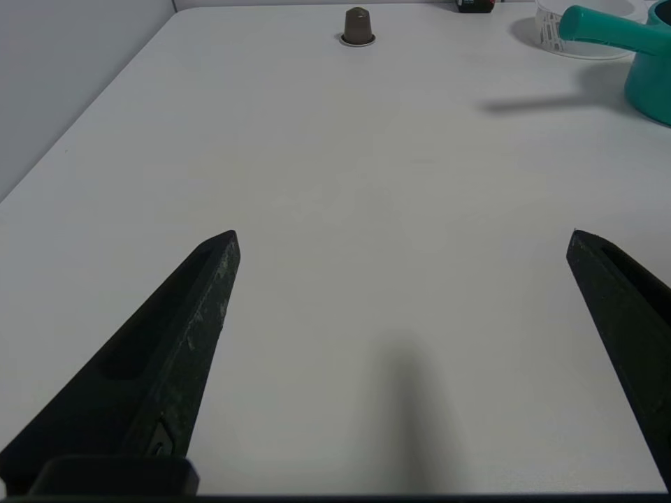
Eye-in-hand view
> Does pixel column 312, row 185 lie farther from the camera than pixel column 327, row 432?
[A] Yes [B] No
A
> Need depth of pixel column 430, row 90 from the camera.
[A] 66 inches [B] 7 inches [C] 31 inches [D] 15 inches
D
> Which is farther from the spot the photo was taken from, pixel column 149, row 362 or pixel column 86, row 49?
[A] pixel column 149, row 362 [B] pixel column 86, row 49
B
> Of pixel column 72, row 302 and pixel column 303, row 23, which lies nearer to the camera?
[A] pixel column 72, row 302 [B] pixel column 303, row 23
A
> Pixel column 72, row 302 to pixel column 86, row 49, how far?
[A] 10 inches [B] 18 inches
A
